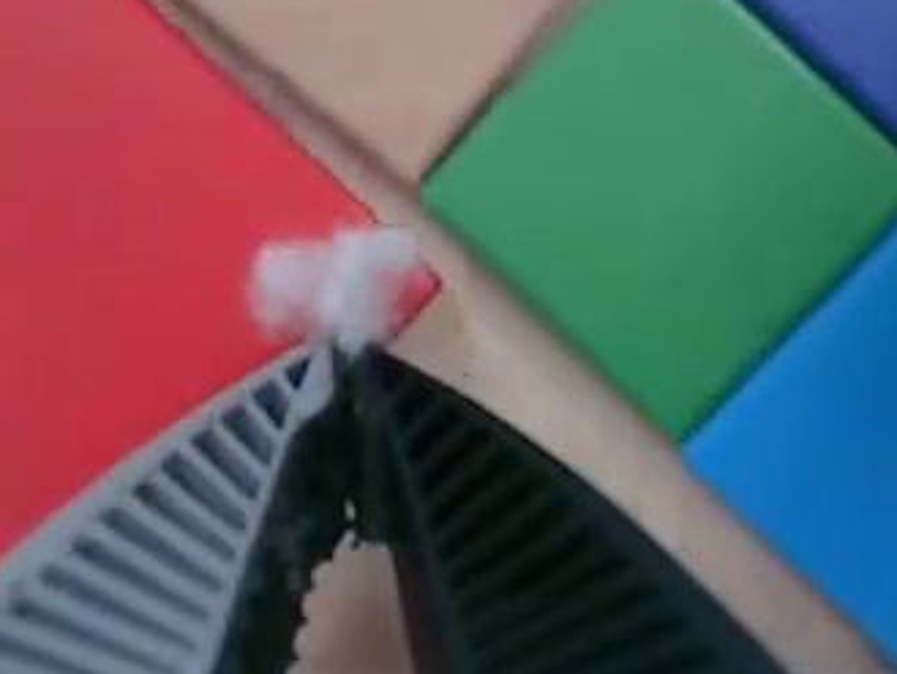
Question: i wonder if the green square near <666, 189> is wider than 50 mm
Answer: no

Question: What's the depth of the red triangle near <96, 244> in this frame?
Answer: Approximately 12.8 cm.

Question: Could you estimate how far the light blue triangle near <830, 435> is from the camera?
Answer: That's 12.1 cm.

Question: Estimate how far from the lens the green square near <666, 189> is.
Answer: The depth is 12.1 cm.

